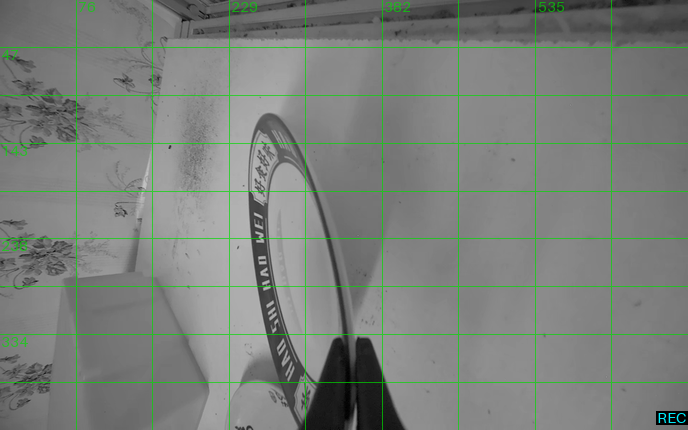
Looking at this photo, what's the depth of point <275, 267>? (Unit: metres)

0.204 m.

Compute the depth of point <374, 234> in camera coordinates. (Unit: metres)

0.163 m.

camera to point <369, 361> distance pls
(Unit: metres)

0.079 m.

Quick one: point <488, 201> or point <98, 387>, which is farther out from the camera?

Point <98, 387>.

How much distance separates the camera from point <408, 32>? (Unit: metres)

0.168 m.

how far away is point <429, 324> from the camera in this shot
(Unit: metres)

0.141 m.

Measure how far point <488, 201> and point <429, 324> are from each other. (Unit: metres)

0.073 m.

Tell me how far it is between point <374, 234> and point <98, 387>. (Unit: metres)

0.302 m.

